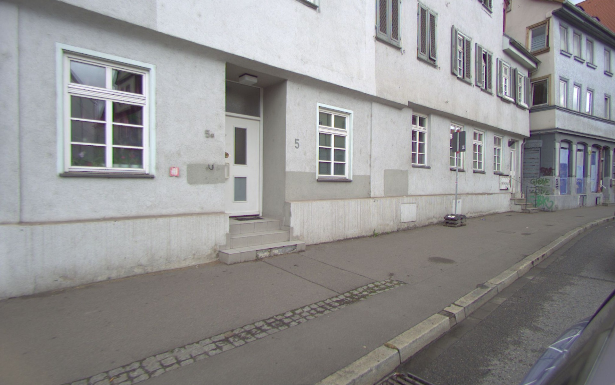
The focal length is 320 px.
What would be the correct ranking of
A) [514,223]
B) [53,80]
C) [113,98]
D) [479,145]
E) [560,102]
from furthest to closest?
[560,102]
[479,145]
[514,223]
[113,98]
[53,80]

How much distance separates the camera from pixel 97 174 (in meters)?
4.53

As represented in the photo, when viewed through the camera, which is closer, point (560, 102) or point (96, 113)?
point (96, 113)

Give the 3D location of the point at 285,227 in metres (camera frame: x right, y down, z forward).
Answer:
(-0.38, 0.78, 6.59)

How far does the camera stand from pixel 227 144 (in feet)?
22.3

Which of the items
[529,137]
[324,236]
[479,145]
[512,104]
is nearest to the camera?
[324,236]

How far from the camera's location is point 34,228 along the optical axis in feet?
13.0

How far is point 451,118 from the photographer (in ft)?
36.6

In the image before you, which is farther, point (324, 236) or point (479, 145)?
point (479, 145)

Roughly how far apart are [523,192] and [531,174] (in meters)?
1.41

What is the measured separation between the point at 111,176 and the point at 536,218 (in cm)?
1342

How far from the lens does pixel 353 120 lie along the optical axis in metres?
7.87

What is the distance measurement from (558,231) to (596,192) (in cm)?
1251

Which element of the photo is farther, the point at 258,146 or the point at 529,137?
the point at 529,137

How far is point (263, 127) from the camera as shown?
7275 millimetres

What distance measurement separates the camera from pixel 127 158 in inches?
192

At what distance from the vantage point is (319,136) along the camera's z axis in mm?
7270

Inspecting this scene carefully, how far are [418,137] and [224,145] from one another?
659 centimetres

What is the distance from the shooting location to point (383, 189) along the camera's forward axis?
28.4ft

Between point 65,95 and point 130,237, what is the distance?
81.0 inches

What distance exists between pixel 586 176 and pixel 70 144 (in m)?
22.9

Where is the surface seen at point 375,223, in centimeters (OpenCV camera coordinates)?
(186, 87, 824)

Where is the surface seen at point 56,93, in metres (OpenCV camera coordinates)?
(-3.25, -1.21, 4.19)
